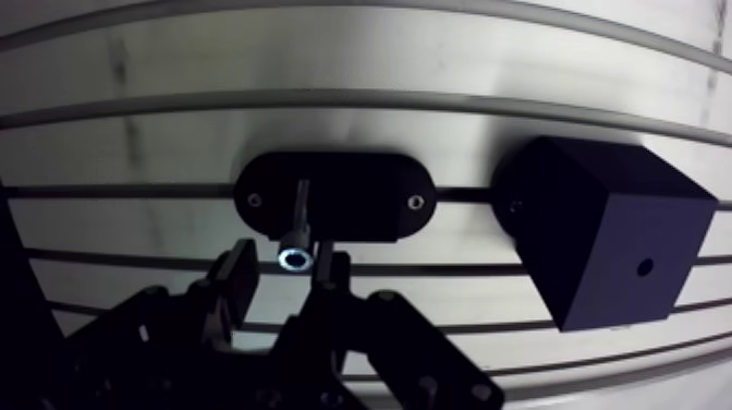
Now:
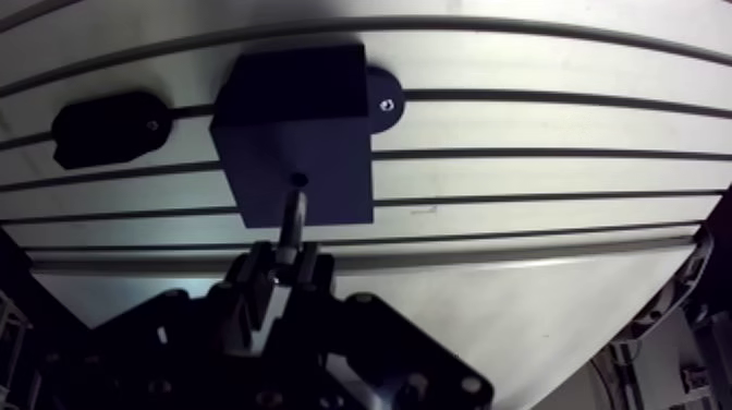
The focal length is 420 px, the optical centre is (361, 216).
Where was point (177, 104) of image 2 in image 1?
[439, 181]
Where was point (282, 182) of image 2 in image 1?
[625, 270]
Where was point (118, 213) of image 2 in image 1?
[258, 324]
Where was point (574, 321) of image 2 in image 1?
out of view
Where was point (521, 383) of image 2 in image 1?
out of view
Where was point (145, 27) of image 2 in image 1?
[442, 70]
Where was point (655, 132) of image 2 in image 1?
out of view
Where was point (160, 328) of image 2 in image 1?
on the gripper
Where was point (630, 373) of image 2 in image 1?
out of view
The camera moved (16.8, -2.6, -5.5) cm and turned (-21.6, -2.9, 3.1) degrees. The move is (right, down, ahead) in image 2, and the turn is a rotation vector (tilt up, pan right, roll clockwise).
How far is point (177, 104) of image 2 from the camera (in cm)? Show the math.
Match in image 1: (439, 181)
Lens distortion: too large to triangulate
Estimated depth ≈ 24.9 cm
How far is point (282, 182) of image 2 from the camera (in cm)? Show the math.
Match in image 1: (625, 270)
Lens distortion: too large to triangulate
Estimated depth ≈ 20.8 cm
